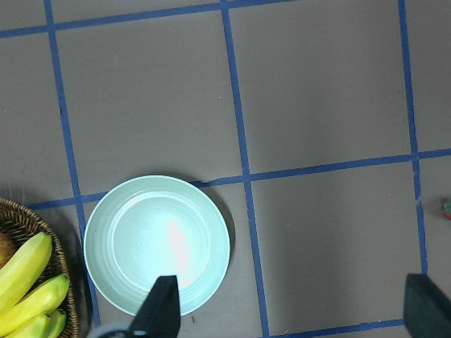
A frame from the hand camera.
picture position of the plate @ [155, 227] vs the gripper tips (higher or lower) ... Higher.
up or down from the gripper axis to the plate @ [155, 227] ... Down.
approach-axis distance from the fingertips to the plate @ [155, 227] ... 34.8 centimetres.
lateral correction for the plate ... Left.
